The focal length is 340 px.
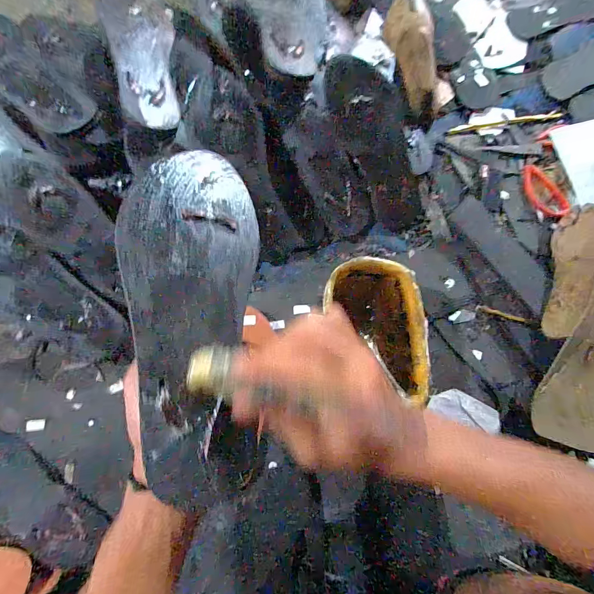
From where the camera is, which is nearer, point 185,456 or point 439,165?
point 185,456

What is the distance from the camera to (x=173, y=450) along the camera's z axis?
206mm

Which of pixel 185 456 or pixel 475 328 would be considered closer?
pixel 185 456

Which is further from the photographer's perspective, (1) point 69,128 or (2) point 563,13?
(2) point 563,13

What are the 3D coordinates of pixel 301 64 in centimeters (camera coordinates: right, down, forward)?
(0.7, -30.6, 44.7)

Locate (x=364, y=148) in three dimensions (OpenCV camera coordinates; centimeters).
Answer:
(10.1, -22.1, 50.1)

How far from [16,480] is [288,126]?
1.947 feet

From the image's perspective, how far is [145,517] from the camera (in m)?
0.223

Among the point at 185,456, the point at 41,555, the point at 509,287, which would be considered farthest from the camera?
the point at 509,287

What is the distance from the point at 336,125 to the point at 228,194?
288mm

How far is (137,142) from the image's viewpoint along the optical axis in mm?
442

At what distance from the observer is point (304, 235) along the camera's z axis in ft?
1.691

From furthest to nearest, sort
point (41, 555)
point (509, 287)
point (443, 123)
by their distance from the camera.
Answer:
point (443, 123), point (509, 287), point (41, 555)

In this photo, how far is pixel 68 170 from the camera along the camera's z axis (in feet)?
1.429

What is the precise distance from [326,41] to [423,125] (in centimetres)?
19.7

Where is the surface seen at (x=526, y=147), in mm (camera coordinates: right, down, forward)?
(388, -252, 558)

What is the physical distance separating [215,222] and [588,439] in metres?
0.593

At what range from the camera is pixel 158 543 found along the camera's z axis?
0.701 ft

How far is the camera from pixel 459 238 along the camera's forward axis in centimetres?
53.1

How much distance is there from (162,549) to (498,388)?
46.2 centimetres

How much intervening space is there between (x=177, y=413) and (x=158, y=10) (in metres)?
0.578

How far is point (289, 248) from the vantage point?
0.514 metres

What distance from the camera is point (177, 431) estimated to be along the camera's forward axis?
0.687ft
